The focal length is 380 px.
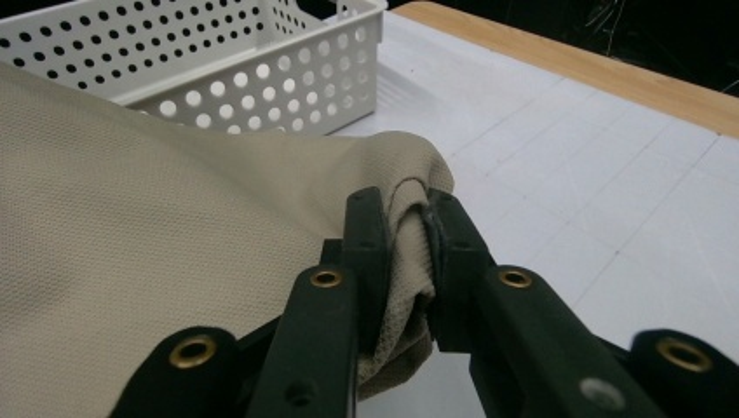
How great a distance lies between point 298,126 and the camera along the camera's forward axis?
0.275 metres

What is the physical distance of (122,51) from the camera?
1.161 feet

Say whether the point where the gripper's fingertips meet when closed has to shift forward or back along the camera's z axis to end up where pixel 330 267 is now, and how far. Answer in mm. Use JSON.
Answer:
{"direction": "back", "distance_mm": 37}

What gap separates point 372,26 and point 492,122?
118 millimetres

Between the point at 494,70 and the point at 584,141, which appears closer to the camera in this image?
the point at 584,141

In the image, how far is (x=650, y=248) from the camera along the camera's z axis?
0.212 metres

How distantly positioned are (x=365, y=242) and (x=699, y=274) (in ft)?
0.701

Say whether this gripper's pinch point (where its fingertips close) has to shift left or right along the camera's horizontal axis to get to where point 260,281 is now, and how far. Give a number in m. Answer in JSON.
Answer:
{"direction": "left", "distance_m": 0.044}

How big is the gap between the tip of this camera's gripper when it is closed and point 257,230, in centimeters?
5.5

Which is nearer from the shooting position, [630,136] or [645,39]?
[630,136]

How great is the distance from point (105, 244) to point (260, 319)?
0.064 metres

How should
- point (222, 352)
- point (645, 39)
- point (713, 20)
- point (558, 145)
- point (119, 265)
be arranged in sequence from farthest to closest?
point (645, 39) → point (713, 20) → point (558, 145) → point (119, 265) → point (222, 352)

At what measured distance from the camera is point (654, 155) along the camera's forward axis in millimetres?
262

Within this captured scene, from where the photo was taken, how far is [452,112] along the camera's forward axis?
0.312m

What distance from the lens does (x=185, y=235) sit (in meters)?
0.135

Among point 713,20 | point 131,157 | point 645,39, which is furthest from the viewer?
point 645,39

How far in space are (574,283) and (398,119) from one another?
0.179 meters

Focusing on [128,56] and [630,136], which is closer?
[630,136]

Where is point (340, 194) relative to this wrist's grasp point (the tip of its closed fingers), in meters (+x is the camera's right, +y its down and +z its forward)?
(-0.021, -0.013, 0.046)

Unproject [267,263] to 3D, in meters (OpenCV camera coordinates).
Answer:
(-0.034, 0.019, 0.127)

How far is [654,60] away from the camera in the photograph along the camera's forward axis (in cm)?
146.0

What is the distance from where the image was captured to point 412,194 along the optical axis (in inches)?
4.12

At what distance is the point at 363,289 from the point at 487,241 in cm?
16.0

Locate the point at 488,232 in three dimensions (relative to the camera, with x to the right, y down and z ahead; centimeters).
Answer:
(7.2, 1.4, 22.7)

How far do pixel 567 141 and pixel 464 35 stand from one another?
0.234 meters

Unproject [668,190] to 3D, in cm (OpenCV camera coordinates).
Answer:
(19.1, -1.1, 24.0)

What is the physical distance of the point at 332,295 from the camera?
0.067 metres
